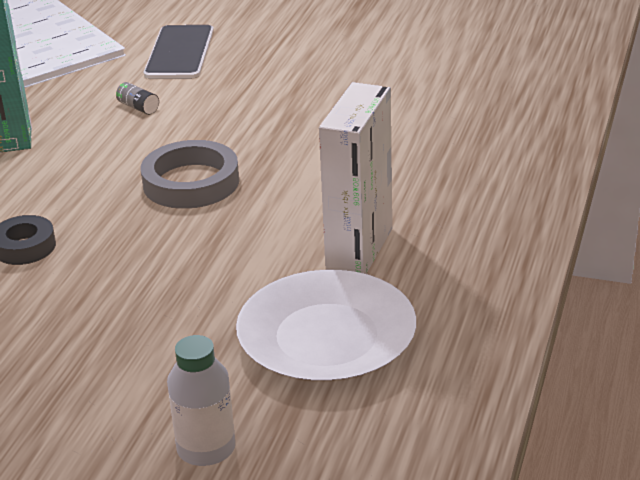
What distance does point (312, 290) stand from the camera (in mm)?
1214

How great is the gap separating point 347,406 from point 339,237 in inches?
7.71

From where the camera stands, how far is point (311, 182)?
54.99 inches

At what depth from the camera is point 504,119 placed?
1.496 meters

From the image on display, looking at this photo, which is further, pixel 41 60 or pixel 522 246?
pixel 41 60

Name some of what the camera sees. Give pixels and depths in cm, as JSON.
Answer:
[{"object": "plate", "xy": [326, 324], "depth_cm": 118.1}, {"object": "bottle", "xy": [200, 403], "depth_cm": 100.3}]

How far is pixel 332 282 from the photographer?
3.997ft

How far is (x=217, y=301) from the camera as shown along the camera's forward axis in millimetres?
1224

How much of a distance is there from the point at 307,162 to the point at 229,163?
0.307ft

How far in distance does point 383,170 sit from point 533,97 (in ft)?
1.189

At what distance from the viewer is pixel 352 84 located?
1.232 m

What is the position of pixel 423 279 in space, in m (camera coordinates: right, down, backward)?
(0.099, 0.038, -1.240)

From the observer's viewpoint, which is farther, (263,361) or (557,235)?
(557,235)

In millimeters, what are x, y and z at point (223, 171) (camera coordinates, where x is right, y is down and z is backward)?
(-103, -73, -1377)

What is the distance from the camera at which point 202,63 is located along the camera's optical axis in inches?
64.52

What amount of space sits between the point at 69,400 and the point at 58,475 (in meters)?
0.092

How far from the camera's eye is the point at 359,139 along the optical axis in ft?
3.798

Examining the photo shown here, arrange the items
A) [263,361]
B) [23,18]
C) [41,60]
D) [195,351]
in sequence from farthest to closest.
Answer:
[23,18] → [41,60] → [263,361] → [195,351]
